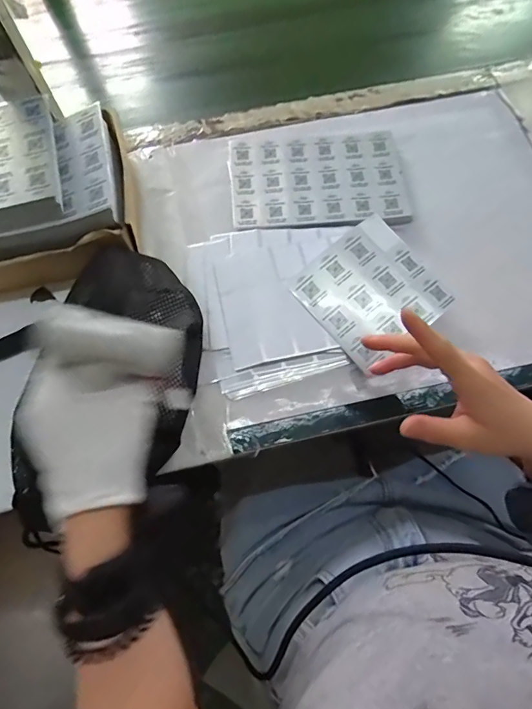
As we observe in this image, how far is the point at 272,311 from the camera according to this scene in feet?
1.475

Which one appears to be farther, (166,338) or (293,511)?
(293,511)

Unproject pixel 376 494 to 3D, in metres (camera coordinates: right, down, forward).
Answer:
(0.134, 0.170, 0.511)

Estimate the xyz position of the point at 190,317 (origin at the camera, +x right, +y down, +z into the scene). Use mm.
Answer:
(-78, -38, 432)

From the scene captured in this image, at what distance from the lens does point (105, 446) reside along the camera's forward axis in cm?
27.4

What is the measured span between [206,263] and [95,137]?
0.547ft

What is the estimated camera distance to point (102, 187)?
410 mm

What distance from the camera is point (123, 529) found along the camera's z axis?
28.2 cm

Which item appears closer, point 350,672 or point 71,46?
point 350,672

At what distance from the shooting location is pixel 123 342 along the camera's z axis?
26.6cm

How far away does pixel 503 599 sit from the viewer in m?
0.259

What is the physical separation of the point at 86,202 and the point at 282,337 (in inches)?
9.22

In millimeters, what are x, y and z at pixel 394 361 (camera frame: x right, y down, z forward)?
(107, 6, 351)

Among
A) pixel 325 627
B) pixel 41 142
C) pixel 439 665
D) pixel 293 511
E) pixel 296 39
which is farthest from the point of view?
pixel 296 39

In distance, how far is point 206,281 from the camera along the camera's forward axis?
1.522 ft

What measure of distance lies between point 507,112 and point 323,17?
1.186ft

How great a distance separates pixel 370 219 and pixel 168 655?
44.5 cm

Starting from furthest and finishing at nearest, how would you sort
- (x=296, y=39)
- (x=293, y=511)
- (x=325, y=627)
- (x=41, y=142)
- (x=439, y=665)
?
(x=296, y=39), (x=293, y=511), (x=41, y=142), (x=325, y=627), (x=439, y=665)

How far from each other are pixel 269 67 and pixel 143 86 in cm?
26.4

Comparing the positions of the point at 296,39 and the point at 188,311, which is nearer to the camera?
the point at 188,311

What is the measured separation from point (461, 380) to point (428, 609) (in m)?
0.150

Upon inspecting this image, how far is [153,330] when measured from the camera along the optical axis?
0.901 ft

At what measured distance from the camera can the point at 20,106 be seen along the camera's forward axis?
1.392ft
